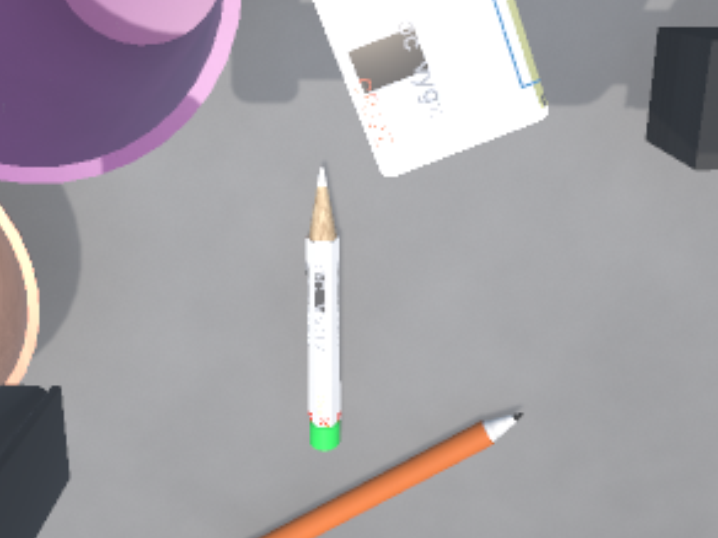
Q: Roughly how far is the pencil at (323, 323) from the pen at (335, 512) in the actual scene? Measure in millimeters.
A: ~72 millimetres
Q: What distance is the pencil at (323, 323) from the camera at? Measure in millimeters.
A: ~247 millimetres
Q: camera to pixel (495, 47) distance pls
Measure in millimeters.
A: ~225 millimetres
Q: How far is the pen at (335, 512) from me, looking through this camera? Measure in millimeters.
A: ~277 millimetres
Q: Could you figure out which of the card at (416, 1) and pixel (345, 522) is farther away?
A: pixel (345, 522)
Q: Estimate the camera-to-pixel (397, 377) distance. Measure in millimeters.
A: ~267 millimetres
